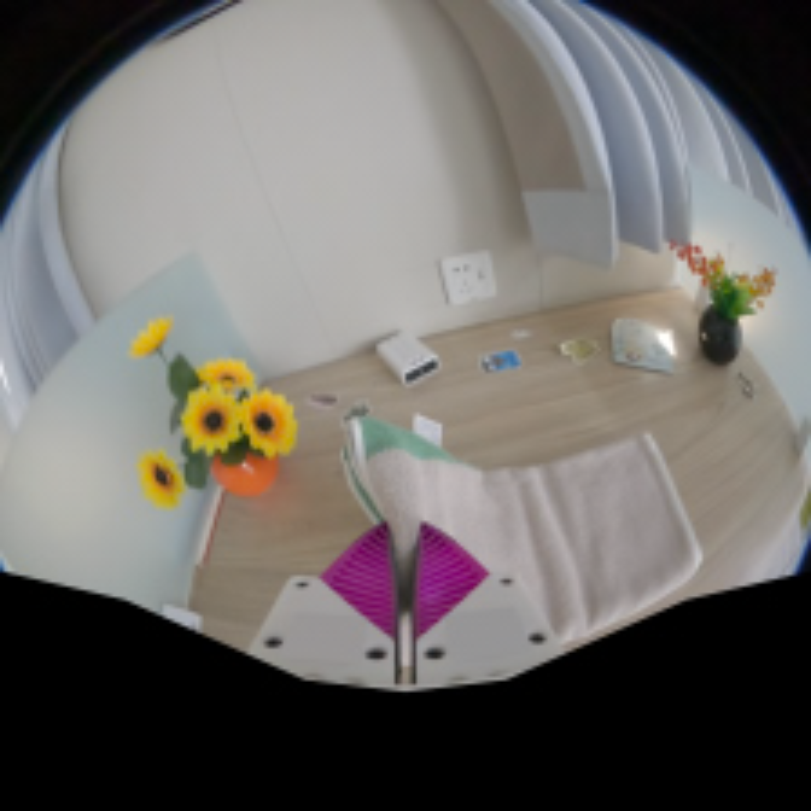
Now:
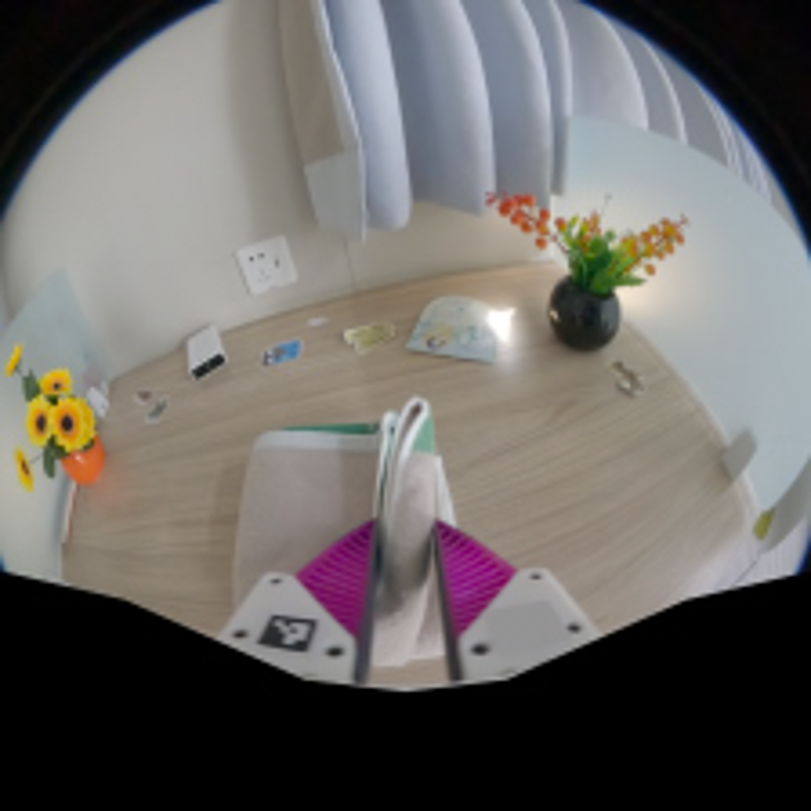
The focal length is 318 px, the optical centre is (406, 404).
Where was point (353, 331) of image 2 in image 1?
[564, 344]
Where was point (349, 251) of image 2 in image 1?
[541, 272]
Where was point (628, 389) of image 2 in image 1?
[749, 392]
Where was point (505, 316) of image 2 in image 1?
[668, 336]
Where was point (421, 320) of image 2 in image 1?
[614, 337]
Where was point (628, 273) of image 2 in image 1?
[748, 306]
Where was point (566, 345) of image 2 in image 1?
[710, 360]
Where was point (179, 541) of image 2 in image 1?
hidden
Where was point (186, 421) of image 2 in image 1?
[412, 424]
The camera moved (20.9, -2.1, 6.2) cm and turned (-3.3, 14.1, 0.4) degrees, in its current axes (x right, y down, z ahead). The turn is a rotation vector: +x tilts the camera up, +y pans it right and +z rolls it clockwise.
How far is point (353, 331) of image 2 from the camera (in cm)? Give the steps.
Same point in image 1: (564, 344)
Lens distortion: too large to triangulate
Depth ≈ 44.8 cm
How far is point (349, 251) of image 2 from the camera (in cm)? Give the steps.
Same point in image 1: (541, 272)
Lens distortion: too large to triangulate
Depth ≈ 47.4 cm
